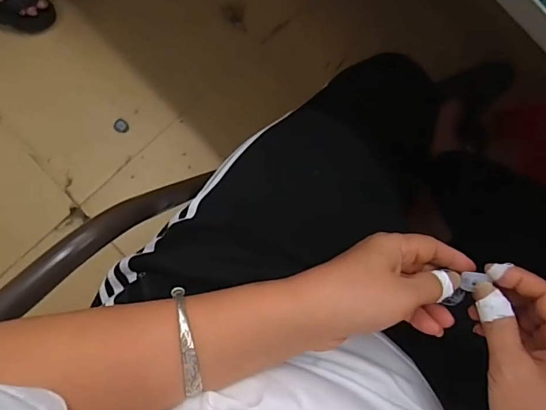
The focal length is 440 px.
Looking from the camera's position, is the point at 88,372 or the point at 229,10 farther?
the point at 229,10

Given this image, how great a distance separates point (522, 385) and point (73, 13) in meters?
1.024

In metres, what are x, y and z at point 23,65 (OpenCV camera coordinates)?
(-0.521, -0.294, 0.942)

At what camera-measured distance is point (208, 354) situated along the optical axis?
10.41 inches

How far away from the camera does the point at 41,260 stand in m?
0.337

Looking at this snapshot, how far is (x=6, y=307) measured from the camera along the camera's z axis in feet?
1.042

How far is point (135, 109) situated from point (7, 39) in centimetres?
29.5

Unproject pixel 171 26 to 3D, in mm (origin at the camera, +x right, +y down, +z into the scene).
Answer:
(-220, -389, 953)

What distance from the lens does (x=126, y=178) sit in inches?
36.88

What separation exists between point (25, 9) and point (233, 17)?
41.4 centimetres

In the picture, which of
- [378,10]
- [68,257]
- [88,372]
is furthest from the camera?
[378,10]

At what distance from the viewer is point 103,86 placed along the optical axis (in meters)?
0.945

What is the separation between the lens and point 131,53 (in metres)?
0.952

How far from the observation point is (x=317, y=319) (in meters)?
0.272

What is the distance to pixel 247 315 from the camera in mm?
270

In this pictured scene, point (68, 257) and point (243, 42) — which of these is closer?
point (68, 257)

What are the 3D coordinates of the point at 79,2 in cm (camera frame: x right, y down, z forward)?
(-40.7, -42.8, 93.5)

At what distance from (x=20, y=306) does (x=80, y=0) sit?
82.4 centimetres

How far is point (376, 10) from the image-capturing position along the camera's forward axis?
890 mm

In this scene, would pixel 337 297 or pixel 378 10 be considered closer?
pixel 337 297

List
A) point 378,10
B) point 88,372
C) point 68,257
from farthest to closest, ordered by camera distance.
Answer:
point 378,10 > point 68,257 > point 88,372

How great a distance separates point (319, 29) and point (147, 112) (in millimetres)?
417

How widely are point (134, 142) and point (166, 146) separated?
0.068 metres
